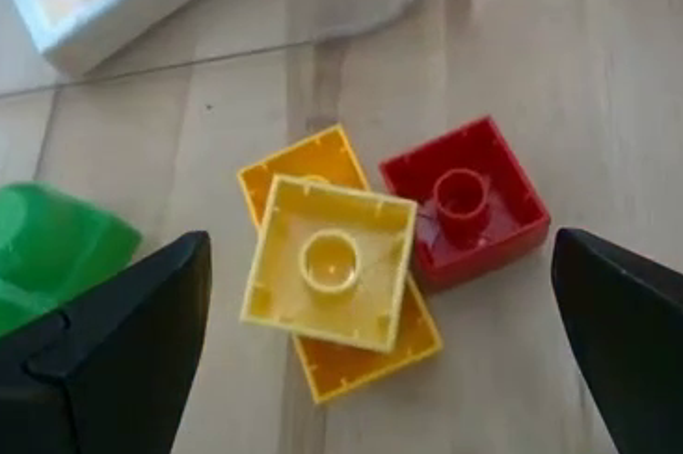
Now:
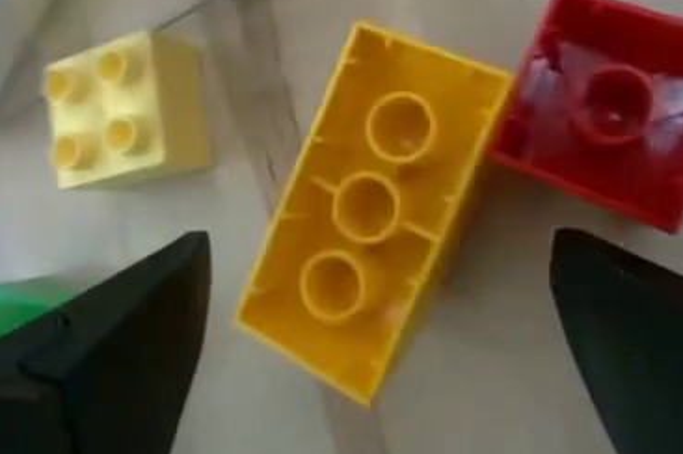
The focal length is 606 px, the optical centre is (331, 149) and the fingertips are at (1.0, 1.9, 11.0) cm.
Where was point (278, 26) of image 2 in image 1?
[342, 78]
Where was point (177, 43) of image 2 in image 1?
[267, 62]
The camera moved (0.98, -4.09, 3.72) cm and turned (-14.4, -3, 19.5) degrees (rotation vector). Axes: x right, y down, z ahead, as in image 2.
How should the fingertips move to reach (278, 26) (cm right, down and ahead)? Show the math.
In image 1: (342, 78)
Lens distortion: small
Corrected for the turn = (342, 78) rotated by (14.4, 3, -19.5) degrees = (322, -87)
Shift in y = -87 - 26 = -113 px
Pixels from centre = -87 - 149 = -236 px
Depth = (focal length × move down - pixels from centre × move ahead) / shift = (606 × (-4.09) - (-236) × 3.72) / (-113) = (-2478.54 - (-877.92)) / (-113) = -1600.62 / (-113) = 14.2 cm
Right of the camera = (x - centre x) × depth / focal length = (278 - 331) × 14.2 / 606 = -1.2 cm
Down from the camera = (y - centre y) × depth / focal length = (26 - 149) × 14.2 / 606 = -2.9 cm
From the fingertips = (right, down, depth) - fingertips = (-1.2, -2.9, 14.2) - (1.0, 1.9, 11.0) = (-2.2, -4.8, 3.2) cm
Is that point where the fingertips would close? no
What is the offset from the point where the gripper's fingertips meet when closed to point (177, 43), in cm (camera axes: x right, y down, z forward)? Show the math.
In image 1: (267, 62)
Lens distortion: small
Corrected for the turn = (267, 62) rotated by (14.4, 3, -19.5) degrees = (242, -75)
Shift in y = -75 - 43 = -118 px
Pixels from centre = -75 - 149 = -224 px
Depth = (focal length × move down - pixels from centre × move ahead) / shift = (606 × (-4.09) - (-224) × 3.72) / (-118) = (-2478.54 - (-833.28)) / (-118) = -1645.26 / (-118) = 13.9 cm
Right of the camera = (x - centre x) × depth / focal length = (177 - 331) × 13.9 / 606 = -3.5 cm
Down from the camera = (y - centre y) × depth / focal length = (43 - 149) × 13.9 / 606 = -2.4 cm
From the fingertips = (right, down, depth) - fingertips = (-3.5, -2.4, 13.9) - (1.0, 1.9, 11.0) = (-4.5, -4.3, 2.9) cm
Is that point where the fingertips would close? no
